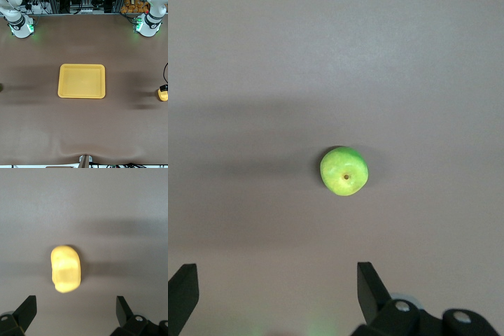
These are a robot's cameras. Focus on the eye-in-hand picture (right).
<question>Is the apple @ (x=345, y=171) leftward or rightward of the gripper?</question>
<answer>right</answer>
<question>Find the gripper-frame vertical offset from the pointing axis to the apple @ (x=345, y=171). I need it in inches. Round it. Digits only. Count down as positive.</question>
<answer>-1</answer>
<question>How much reach is still needed along the approach axis to get level with the apple @ (x=345, y=171) in inches? Round it. Digits only.</question>
<answer>11</answer>
